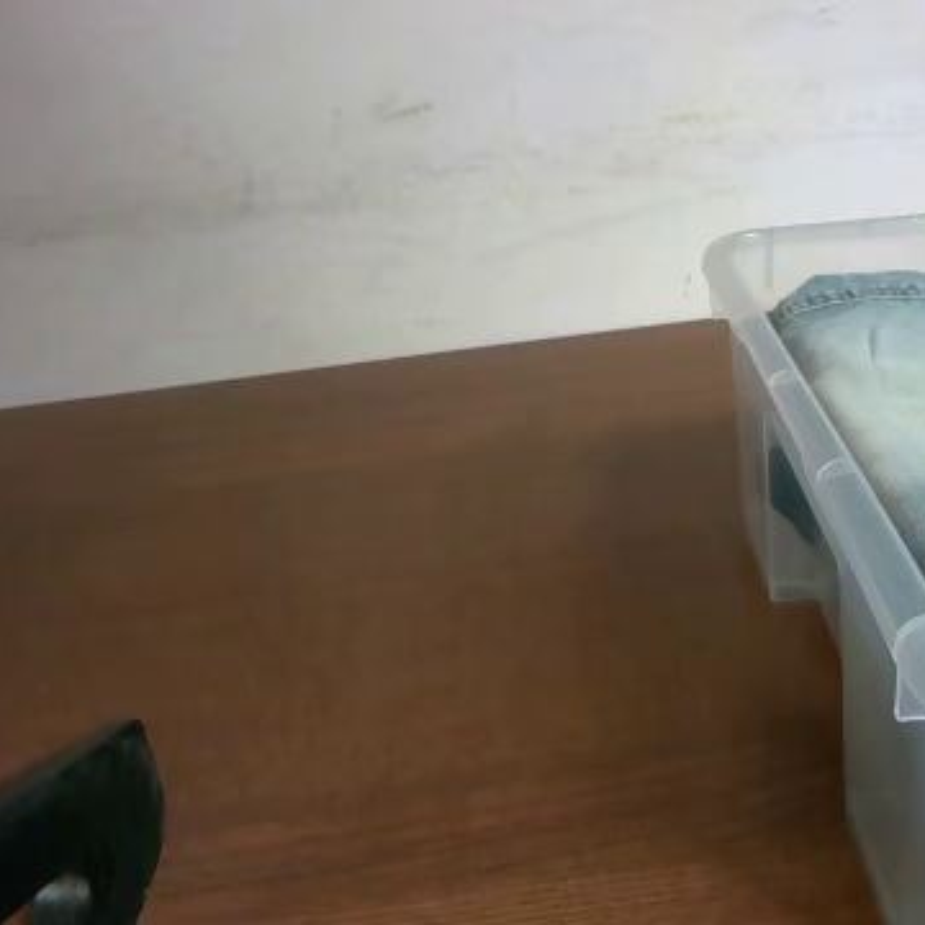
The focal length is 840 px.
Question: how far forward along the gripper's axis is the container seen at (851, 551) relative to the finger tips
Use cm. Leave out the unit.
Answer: 9.1

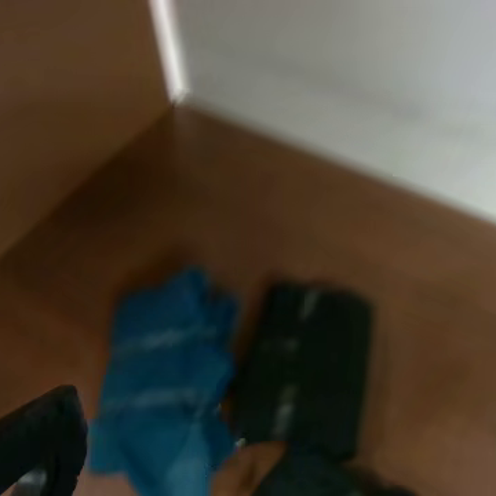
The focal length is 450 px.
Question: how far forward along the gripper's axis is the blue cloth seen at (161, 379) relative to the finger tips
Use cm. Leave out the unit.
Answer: 26.9

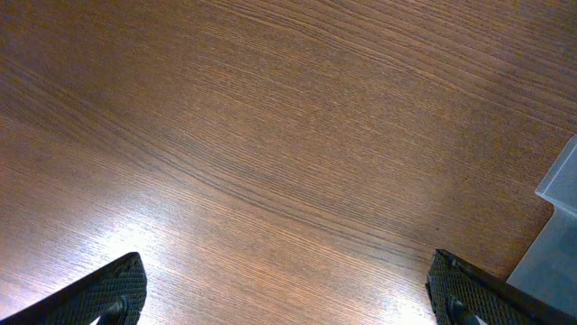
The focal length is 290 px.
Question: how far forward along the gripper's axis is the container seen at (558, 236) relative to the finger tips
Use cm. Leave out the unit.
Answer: 13.4

